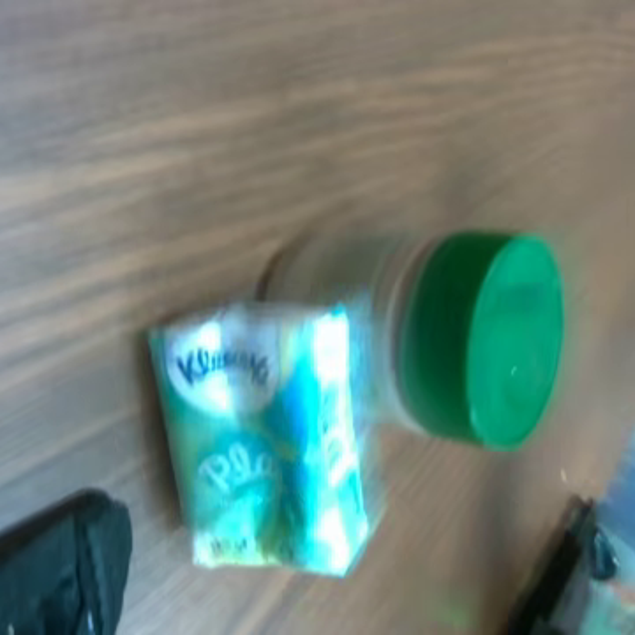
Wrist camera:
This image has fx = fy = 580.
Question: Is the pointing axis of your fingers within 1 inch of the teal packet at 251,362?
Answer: No.

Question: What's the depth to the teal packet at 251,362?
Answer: 6 inches.

